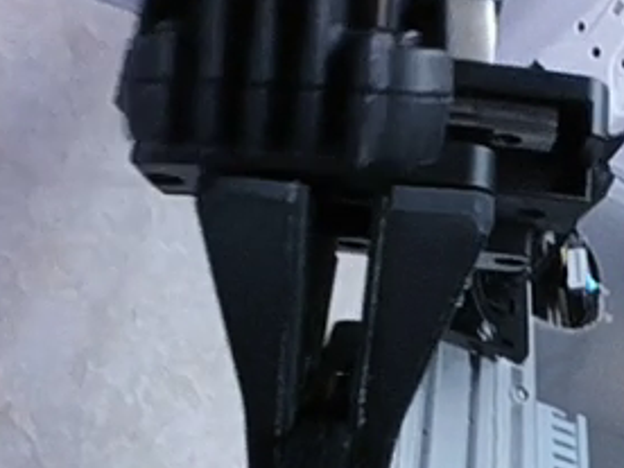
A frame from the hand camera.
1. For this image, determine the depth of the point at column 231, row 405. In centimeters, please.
41.0 centimeters.
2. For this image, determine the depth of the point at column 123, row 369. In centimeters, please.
40.2 centimeters.
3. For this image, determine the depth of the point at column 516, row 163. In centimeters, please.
16.2 centimeters.
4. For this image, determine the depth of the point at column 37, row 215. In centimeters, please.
45.4 centimeters.
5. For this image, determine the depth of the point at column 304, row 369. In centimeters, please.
15.6 centimeters.
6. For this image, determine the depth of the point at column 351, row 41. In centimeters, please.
13.4 centimeters.
